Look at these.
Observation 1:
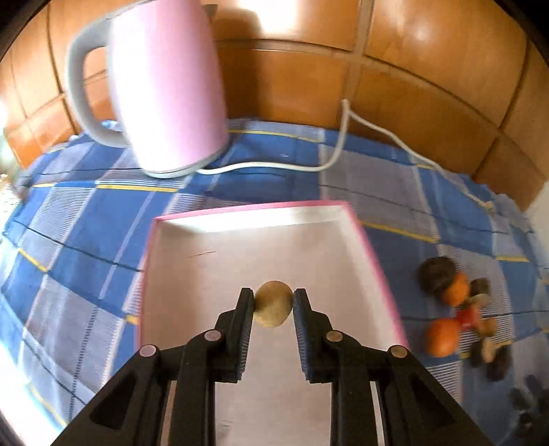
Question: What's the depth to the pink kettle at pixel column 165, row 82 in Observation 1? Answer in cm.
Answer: The pink kettle at pixel column 165, row 82 in Observation 1 sits about 16.8 centimeters away.

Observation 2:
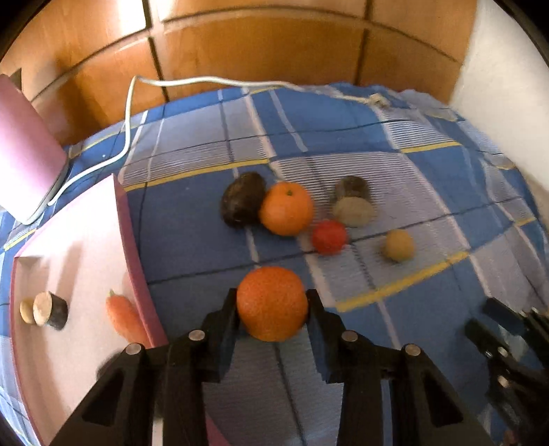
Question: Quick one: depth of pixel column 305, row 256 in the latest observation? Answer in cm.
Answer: Roughly 15.4 centimeters from the viewpoint.

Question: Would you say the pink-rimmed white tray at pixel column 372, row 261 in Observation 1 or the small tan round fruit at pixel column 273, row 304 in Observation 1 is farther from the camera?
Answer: The pink-rimmed white tray, by depth.

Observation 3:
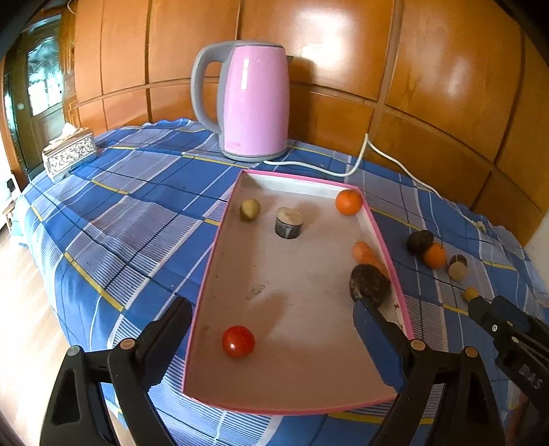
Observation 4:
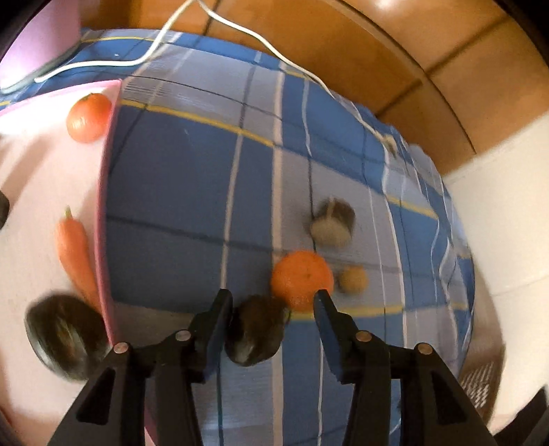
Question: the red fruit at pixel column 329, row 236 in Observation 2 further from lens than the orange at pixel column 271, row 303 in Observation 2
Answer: yes

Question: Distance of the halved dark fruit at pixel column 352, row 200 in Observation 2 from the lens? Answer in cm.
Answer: It's about 14.9 centimeters away.

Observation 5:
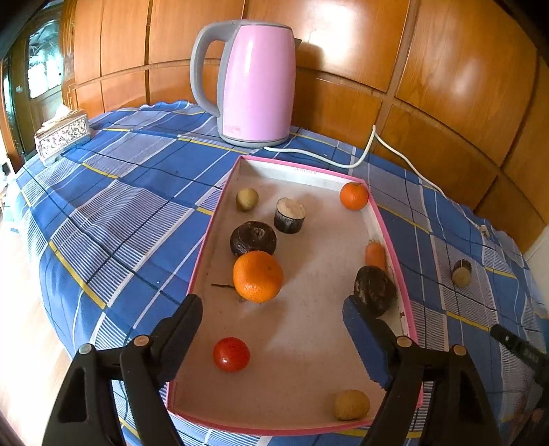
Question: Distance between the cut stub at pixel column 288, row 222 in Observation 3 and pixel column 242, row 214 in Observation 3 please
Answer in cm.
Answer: roughly 6.2 centimeters

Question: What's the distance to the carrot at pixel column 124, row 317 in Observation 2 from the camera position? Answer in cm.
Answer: It's 9.9 centimeters away.

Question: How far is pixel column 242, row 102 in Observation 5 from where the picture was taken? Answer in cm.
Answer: 31.9 centimeters from the camera.

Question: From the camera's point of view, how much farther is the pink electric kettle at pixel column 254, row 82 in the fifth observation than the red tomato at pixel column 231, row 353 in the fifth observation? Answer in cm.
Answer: 17.8 centimeters, approximately.

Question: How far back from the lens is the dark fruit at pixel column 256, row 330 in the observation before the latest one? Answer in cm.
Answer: It's roughly 9.7 centimeters from the lens.

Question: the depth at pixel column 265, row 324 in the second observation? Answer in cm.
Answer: The camera is 8.8 centimeters from pixel column 265, row 324 in the second observation.

